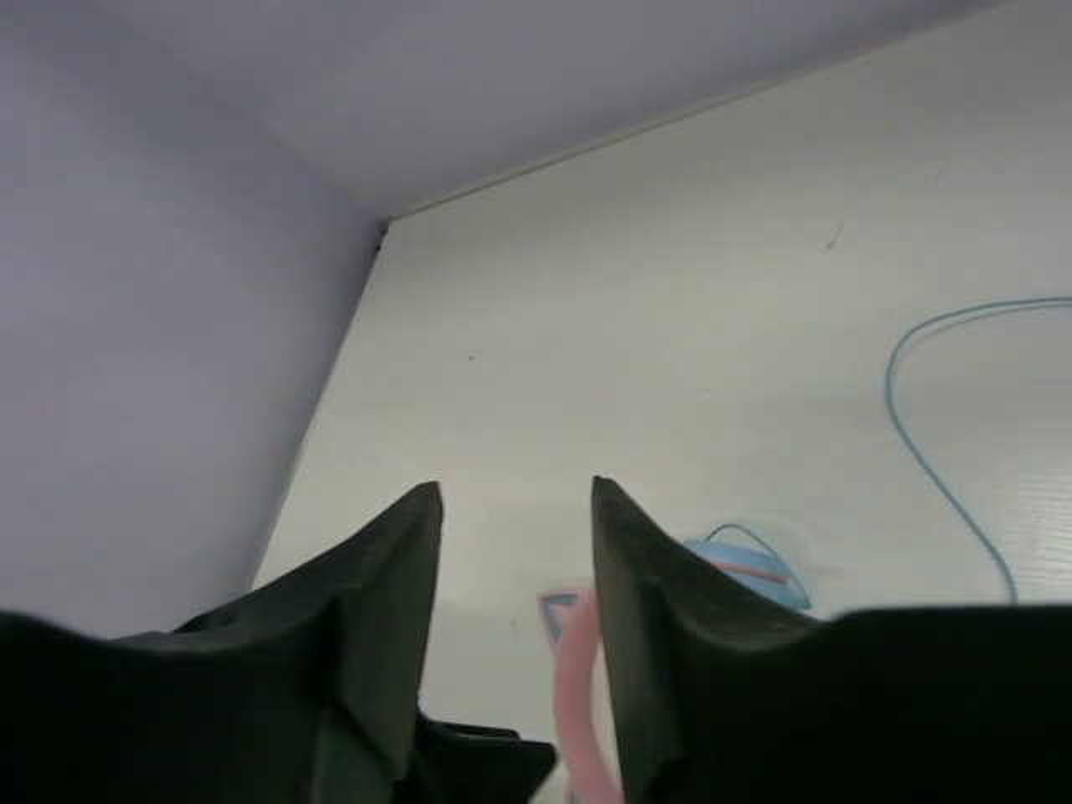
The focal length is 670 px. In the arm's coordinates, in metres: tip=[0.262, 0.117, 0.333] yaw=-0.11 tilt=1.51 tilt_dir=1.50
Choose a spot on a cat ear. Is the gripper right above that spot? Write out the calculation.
Cat ear: at (556, 603)
Where the gripper would land: (887, 710)
Error right in the picture ≈ -0.209 m
Error up in the picture ≈ 0.102 m
Picture right, in the arm's axes = (cos(yaw), sin(yaw)) = (cos(-0.11), sin(-0.11)) = (0.994, -0.110)
Picture up, in the arm's axes = (-sin(yaw), cos(yaw)) = (0.110, 0.994)
Move = error right * picture right + error up * picture up = -0.209 * (0.994, -0.110) + 0.102 * (0.110, 0.994) = (-0.197, 0.124) m
New position = tip + move = (0.262, 0.117) + (-0.197, 0.124) = (0.065, 0.241) m
Distance to move = sqrt((-0.197)^2 + 0.124^2) = 0.233 m
Lined up (within 0.02 m)? 0.233 >= 0.02, so no
